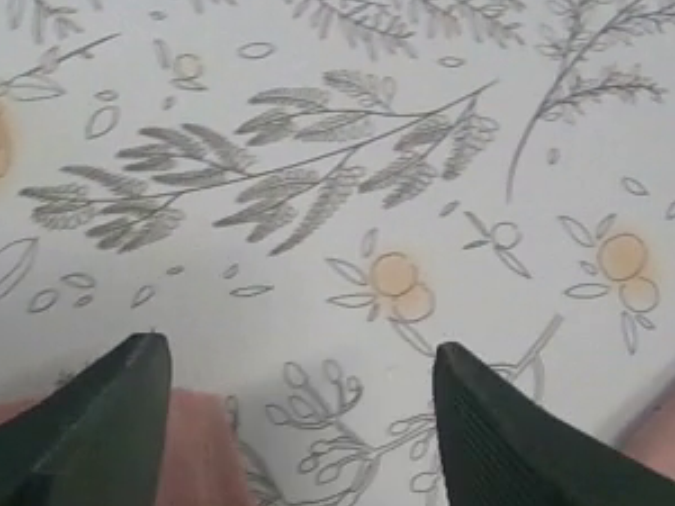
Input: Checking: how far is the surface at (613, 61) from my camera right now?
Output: 22.4 cm
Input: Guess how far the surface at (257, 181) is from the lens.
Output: 20.2 cm
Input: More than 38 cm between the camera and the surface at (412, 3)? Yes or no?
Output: No
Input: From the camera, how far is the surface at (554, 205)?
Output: 21.6 cm
